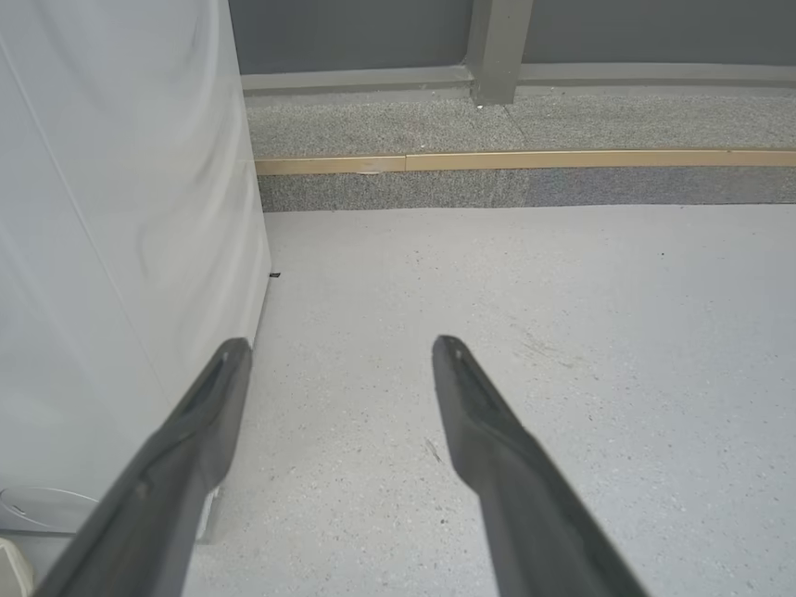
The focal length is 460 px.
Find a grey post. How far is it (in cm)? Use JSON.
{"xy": [498, 47], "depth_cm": 89.2}
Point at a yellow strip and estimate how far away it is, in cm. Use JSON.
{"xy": [625, 157], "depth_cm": 82.4}
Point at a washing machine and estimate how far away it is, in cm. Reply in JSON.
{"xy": [12, 254], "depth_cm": 20.2}
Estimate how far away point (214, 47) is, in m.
0.46
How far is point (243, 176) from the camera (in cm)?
57.1
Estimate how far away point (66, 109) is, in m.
0.23
